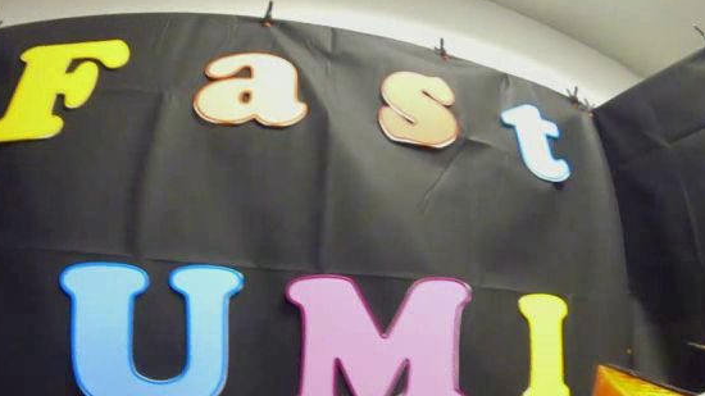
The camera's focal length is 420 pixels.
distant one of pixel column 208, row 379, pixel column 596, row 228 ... pixel column 596, row 228
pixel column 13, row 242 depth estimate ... 573 millimetres
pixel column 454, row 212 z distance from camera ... 924 millimetres
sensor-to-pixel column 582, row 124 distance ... 1344 millimetres
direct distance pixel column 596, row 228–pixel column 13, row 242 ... 1464 millimetres
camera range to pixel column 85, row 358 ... 538 millimetres
